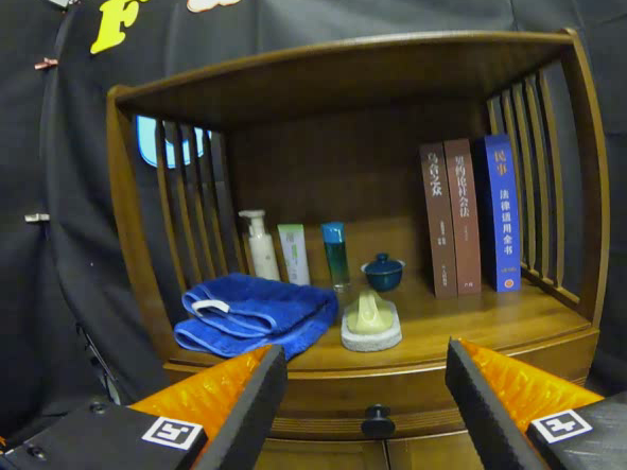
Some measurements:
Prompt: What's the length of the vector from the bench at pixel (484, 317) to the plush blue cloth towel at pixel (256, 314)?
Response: 296 millimeters

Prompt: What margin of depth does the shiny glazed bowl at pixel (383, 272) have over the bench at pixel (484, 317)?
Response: 147 millimeters

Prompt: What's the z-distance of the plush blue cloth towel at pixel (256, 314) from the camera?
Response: 419 millimeters

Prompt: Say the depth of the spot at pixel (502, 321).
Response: 386 millimeters

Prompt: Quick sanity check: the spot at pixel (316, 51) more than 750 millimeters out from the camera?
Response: No

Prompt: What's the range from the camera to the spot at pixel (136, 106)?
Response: 384 millimeters

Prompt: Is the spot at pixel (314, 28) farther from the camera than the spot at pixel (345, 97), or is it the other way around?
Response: The spot at pixel (314, 28)

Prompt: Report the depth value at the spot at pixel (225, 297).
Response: 480 millimeters

